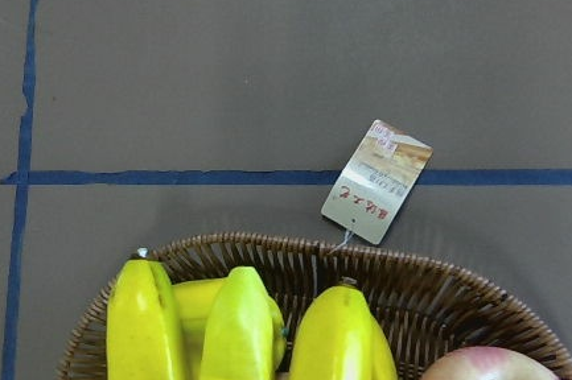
Estimate the actual length of the paper tag at (386, 164). Use mm. Roughly is fine. -> 72 millimetres.
Give me the width of the paper tag at (386, 164), please. Use mm. Roughly is fine. -> 41 millimetres.
